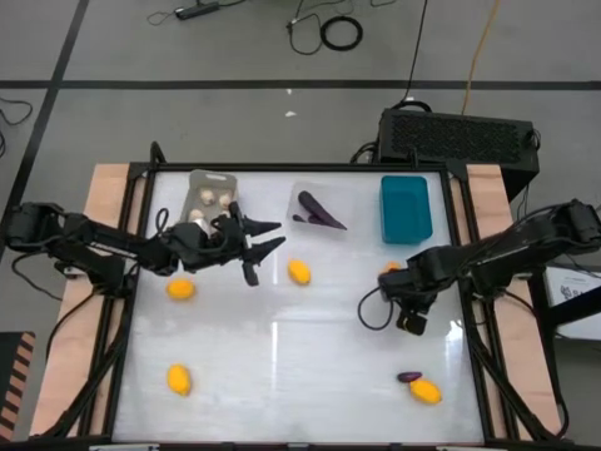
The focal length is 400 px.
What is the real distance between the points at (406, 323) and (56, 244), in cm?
71.0
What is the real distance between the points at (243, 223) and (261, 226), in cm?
3.8
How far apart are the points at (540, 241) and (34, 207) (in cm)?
86.8
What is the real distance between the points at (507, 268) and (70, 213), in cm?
86.6
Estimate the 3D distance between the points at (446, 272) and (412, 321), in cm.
18.9
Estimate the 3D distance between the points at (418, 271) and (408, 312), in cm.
13.7
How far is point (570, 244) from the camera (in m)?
0.666
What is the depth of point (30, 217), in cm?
68.7
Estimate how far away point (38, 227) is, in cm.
69.3
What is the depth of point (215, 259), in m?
0.808
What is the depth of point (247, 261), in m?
0.780
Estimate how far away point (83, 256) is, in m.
0.821
